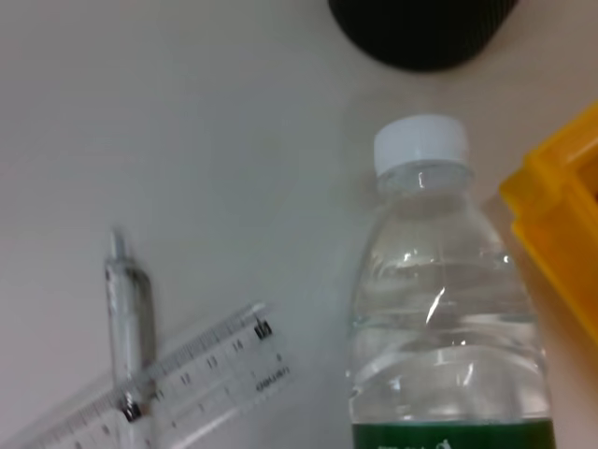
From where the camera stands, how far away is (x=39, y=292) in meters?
0.201

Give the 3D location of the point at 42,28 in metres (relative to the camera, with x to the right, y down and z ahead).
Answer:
(-0.104, -0.078, 0.226)

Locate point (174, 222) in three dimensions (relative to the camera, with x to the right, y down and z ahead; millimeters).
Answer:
(-49, -1, 214)

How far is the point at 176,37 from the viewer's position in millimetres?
232

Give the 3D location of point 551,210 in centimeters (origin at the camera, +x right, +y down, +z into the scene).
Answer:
(7.6, -0.5, 17.7)

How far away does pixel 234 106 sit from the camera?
0.749 ft

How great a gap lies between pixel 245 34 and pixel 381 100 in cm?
6.3

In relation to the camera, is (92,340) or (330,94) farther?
(330,94)

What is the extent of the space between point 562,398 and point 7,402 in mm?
198

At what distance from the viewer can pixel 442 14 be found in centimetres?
20.8

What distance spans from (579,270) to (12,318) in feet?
0.618

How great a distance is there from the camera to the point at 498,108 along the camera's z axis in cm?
24.3

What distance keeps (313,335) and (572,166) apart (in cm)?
10.4

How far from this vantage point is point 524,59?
251 mm

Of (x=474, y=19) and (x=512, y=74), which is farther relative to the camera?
(x=512, y=74)

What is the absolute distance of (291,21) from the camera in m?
0.241

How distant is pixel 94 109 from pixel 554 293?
0.193m

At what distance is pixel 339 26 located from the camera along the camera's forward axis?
9.55 inches

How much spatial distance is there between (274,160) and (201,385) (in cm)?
8.9

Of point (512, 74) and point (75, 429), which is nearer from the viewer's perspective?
point (75, 429)

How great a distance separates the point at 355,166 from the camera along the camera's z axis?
9.00 inches
